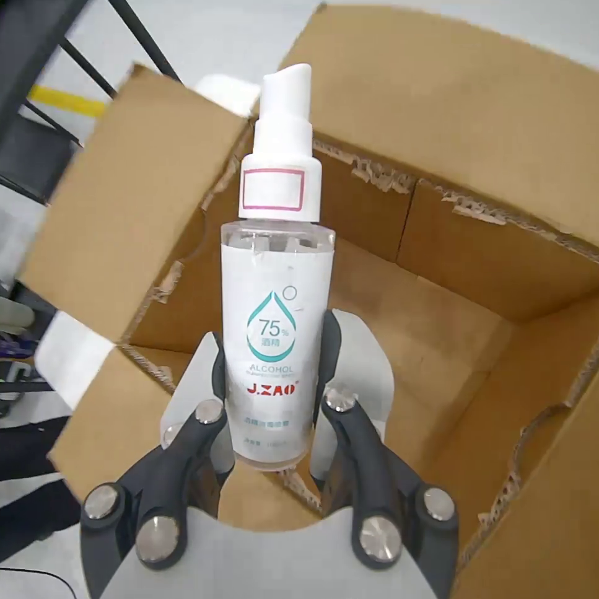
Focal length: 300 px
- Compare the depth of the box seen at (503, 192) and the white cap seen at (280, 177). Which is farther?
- The box lies farther out.
